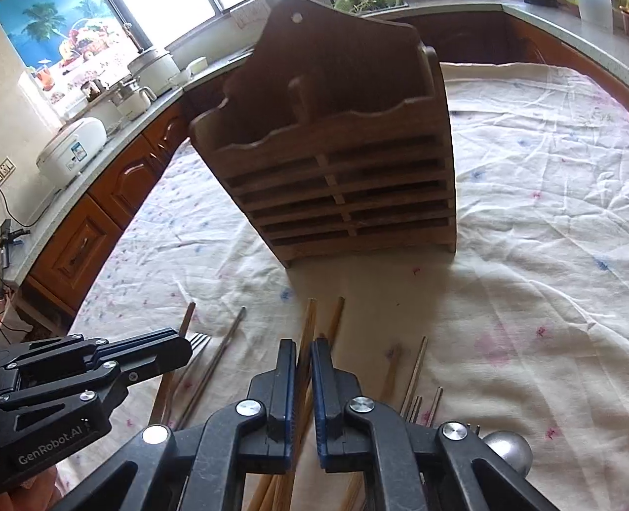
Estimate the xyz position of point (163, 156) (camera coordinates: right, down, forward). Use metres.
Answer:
(-0.644, -0.436, 1.149)

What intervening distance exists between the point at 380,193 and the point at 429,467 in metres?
0.152

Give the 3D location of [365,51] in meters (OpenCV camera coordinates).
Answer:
(0.033, -0.128, 0.158)

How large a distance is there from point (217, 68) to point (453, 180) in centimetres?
133.4

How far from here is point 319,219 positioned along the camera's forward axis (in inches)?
8.15

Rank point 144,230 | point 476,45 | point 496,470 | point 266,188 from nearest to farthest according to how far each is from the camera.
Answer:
1. point 496,470
2. point 266,188
3. point 144,230
4. point 476,45

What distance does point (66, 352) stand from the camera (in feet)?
0.396

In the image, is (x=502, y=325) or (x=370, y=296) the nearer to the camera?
(x=502, y=325)

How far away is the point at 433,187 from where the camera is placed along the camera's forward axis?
0.169 m

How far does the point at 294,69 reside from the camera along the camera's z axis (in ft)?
0.577

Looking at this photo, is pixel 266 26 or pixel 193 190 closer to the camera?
pixel 266 26

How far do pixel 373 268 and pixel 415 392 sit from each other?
0.095 meters

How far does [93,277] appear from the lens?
0.858 m

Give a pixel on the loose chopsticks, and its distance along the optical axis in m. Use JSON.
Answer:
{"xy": [415, 369], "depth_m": 0.162}

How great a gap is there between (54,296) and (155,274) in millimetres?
766

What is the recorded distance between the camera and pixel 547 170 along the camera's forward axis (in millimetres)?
211

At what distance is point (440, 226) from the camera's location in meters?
0.190

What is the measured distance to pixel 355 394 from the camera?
3.39 inches
